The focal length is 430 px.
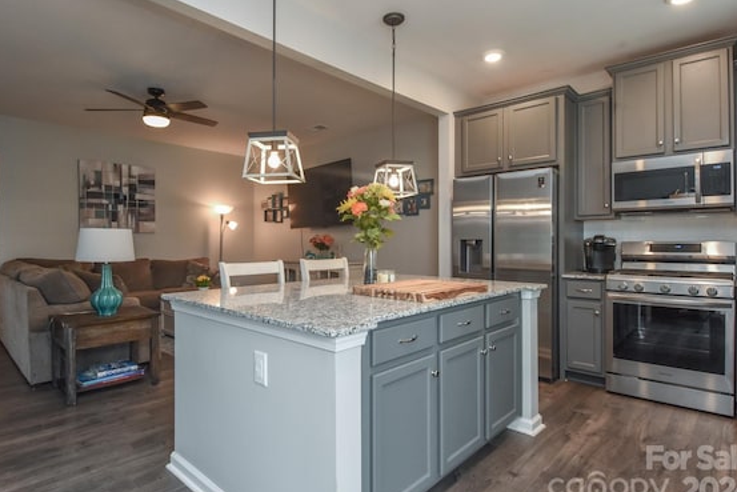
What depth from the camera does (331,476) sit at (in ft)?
4.71

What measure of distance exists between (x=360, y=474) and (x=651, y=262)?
10.6ft

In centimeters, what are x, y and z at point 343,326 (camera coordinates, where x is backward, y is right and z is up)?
(-142, -9, -26)

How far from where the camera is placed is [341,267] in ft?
10.9

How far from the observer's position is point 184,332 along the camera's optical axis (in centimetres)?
211

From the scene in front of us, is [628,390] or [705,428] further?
[628,390]

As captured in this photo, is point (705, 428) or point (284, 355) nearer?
point (284, 355)

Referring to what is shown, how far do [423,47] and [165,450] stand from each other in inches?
130

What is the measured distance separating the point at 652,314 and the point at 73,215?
21.9ft

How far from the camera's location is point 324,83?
13.5 ft

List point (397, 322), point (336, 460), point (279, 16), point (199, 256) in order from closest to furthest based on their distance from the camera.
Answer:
point (336, 460) < point (397, 322) < point (279, 16) < point (199, 256)

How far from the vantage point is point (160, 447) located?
2.39m

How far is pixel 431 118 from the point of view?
508cm

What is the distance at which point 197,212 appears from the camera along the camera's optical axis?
7015 mm

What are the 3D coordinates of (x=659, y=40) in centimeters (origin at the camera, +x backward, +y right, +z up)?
(-333, 223, 158)

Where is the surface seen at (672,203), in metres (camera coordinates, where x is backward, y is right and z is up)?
(-3.28, 2.28, 0.32)

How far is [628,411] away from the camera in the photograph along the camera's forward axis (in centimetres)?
301

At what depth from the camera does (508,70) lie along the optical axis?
3.89m

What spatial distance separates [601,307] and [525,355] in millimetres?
1171

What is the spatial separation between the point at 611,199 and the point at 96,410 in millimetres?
4202

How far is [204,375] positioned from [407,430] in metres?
0.96

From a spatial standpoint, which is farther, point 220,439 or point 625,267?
point 625,267

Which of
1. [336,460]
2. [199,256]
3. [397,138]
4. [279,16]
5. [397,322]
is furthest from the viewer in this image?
[199,256]
